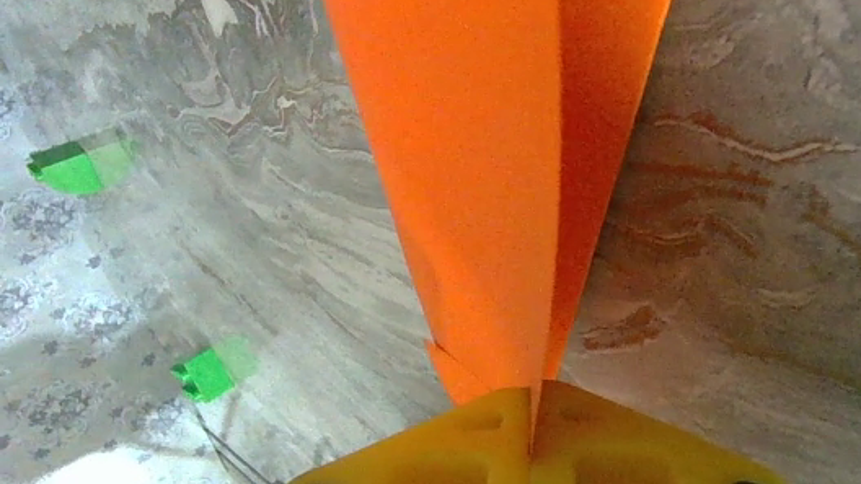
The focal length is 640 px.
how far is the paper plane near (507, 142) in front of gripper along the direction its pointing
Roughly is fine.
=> 0.02 m
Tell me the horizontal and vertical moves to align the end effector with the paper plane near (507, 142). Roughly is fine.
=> left: 0.00 m, up: 0.03 m
